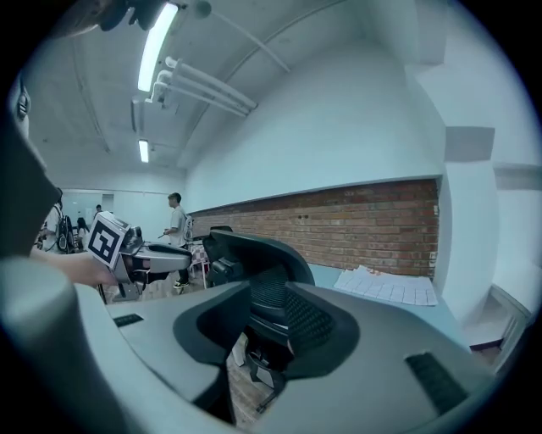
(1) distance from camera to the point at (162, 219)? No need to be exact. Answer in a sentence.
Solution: The depth is 335 centimeters.
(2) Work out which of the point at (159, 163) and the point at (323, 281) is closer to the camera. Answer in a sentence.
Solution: Pretty sure it's the point at (323, 281).
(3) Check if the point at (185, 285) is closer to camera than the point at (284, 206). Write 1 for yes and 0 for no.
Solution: 0
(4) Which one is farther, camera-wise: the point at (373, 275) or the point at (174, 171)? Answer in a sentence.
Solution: I'd go with the point at (174, 171).
